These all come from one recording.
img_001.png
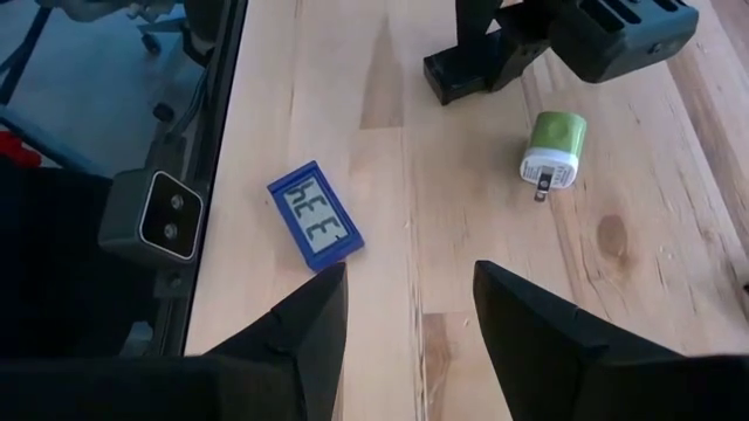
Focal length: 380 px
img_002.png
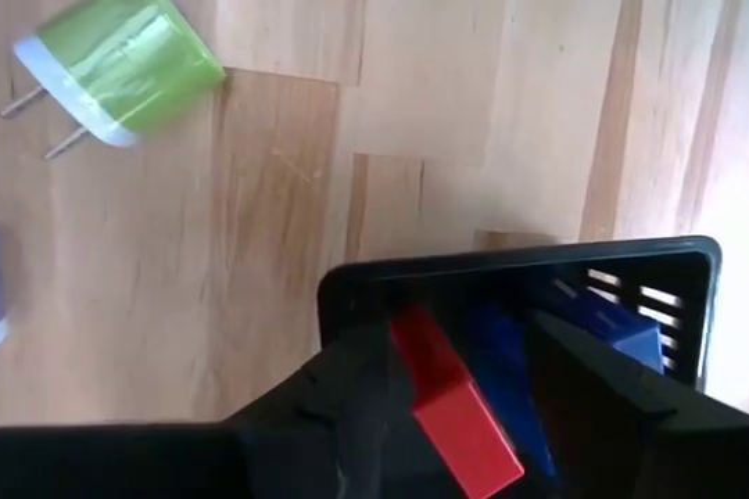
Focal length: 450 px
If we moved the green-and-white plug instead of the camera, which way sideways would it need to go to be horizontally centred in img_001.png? Left
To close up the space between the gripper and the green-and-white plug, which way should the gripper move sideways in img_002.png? Left
